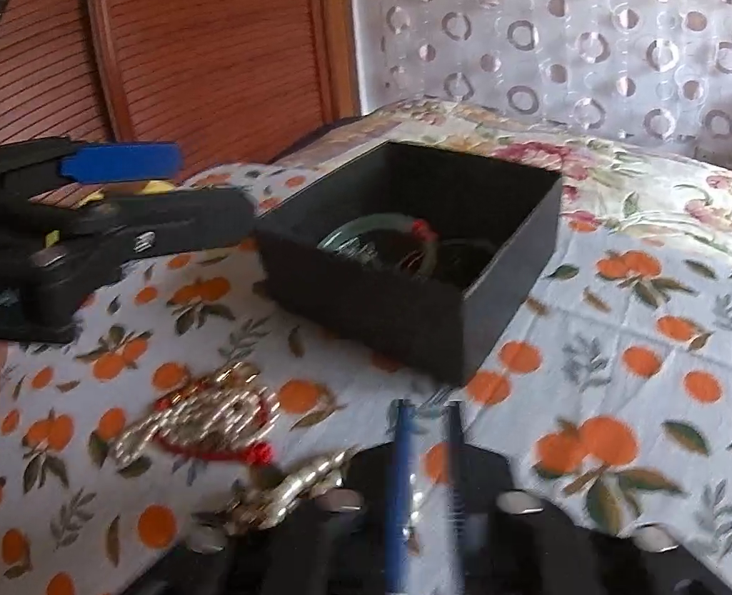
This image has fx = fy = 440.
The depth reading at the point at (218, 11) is 87.5 cm.
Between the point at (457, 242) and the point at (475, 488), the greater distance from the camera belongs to the point at (457, 242).
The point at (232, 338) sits 24.3 cm from the camera.
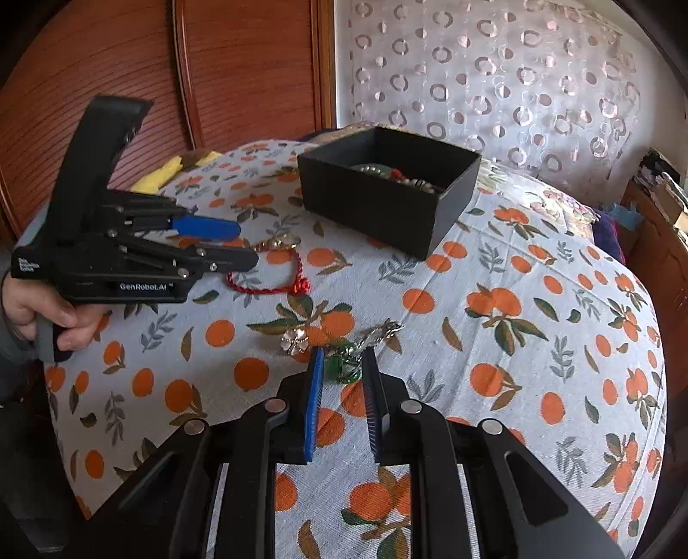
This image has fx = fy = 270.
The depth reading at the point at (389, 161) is 27.3 cm.
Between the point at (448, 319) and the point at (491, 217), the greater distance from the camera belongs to the point at (491, 217).
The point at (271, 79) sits 81.8 cm from the camera.
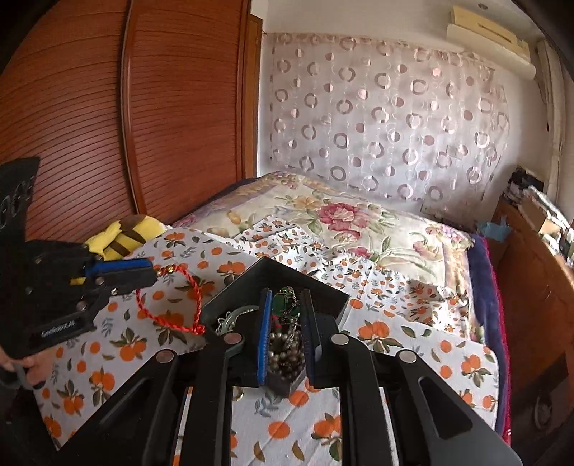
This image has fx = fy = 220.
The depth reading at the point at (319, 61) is 149.2 cm.
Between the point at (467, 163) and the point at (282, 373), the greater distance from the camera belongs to the point at (467, 163).
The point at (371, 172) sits 183.5 cm from the camera.
